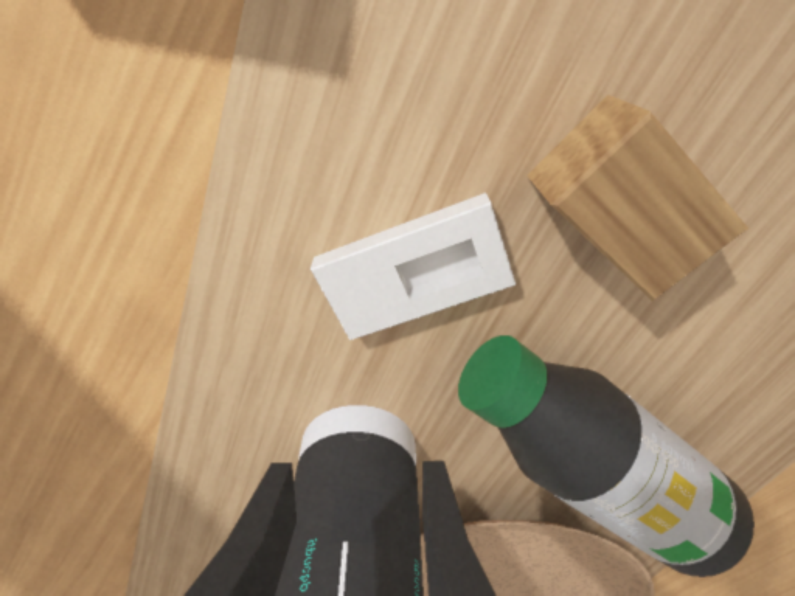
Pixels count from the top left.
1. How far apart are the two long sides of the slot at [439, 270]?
1.5 centimetres
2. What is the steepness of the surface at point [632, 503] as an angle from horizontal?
5°
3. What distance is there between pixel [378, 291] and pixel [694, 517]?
14.5 centimetres
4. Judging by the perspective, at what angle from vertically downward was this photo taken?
31°
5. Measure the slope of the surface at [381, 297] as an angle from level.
0°
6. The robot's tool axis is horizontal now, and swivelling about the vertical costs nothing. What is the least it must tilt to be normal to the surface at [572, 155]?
0°
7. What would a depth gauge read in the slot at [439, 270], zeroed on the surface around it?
0.8 centimetres
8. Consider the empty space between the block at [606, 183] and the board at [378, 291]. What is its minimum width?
1.4 centimetres
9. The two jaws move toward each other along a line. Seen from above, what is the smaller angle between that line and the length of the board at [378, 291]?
21°
